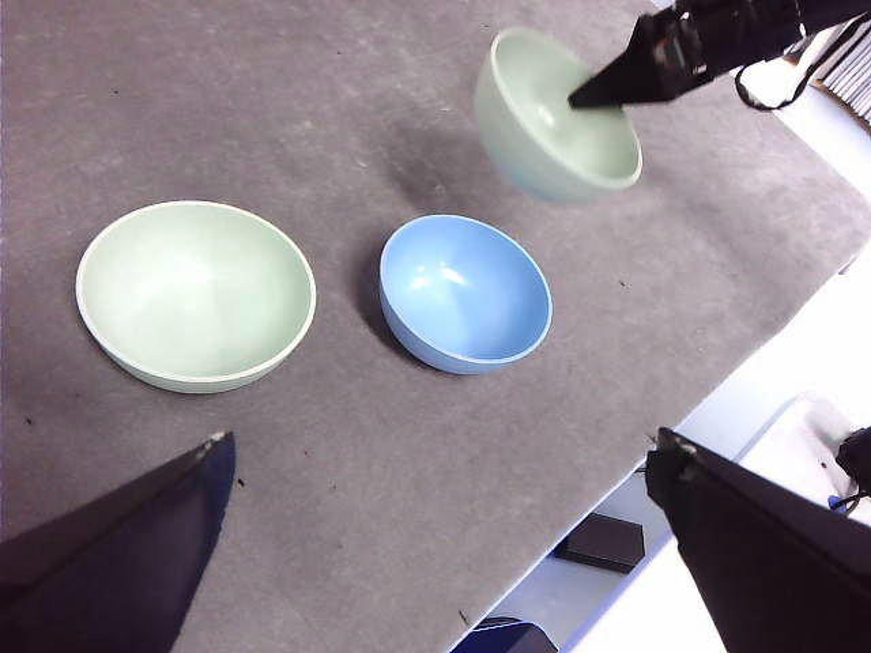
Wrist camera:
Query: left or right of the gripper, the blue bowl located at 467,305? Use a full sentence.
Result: Compared with the jaws, the blue bowl located at 467,305 is off to the right.
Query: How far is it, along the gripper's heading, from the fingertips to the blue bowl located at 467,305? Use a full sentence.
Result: Looking down the gripper's axis, the fingertips are behind the blue bowl located at 467,305 by 373 millimetres.
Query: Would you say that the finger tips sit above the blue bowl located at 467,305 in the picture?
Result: No.
